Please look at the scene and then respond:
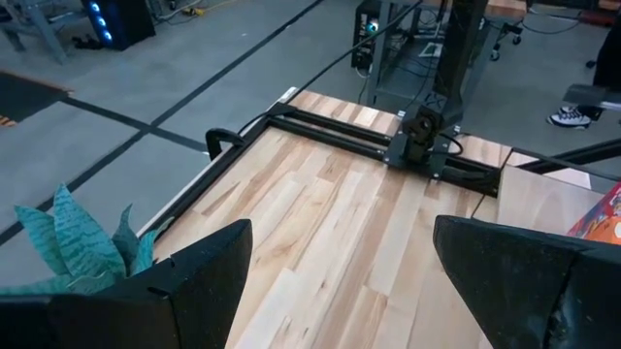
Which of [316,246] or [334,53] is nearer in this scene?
[316,246]

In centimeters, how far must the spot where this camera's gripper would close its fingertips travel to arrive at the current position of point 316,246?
46.1

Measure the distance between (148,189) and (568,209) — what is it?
187.8 cm

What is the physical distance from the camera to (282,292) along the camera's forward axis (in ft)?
1.641

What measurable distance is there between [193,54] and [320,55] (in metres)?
1.220

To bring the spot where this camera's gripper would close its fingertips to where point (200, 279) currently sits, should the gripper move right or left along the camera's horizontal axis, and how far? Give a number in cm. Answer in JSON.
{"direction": "left", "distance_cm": 3.6}

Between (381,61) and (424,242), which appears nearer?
(424,242)

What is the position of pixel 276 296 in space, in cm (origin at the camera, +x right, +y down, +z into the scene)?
(-5.9, 18.7, 49.5)

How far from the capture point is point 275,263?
0.536 metres

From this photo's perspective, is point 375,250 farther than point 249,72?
No

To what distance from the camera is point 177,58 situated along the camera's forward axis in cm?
294.5

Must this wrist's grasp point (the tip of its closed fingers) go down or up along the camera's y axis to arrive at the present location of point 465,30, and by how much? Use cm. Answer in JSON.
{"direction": "up", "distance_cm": 25.0}

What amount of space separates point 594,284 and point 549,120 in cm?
281.7

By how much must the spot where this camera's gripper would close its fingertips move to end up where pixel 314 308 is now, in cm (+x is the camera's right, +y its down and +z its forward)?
(-0.8, 18.3, 37.3)

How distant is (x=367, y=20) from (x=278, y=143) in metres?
2.178

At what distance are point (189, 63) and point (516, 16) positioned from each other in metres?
2.540

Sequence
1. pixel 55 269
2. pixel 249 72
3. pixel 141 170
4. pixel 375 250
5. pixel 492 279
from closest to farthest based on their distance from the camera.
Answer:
1. pixel 492 279
2. pixel 55 269
3. pixel 375 250
4. pixel 141 170
5. pixel 249 72

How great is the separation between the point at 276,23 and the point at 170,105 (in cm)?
181.2

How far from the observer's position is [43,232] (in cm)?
34.8

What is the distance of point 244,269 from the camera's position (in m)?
0.099

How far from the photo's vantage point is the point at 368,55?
2.719m

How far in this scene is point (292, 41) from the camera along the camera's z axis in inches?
128.54

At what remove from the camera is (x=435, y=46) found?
2580mm

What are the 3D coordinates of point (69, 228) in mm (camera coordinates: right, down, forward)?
(-275, 57, 350)

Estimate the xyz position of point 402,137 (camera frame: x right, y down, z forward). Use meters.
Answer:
(0.204, -0.093, 0.728)

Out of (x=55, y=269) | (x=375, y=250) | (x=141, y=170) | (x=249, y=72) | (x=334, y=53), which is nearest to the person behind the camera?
(x=55, y=269)

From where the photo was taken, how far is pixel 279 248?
55.6 centimetres
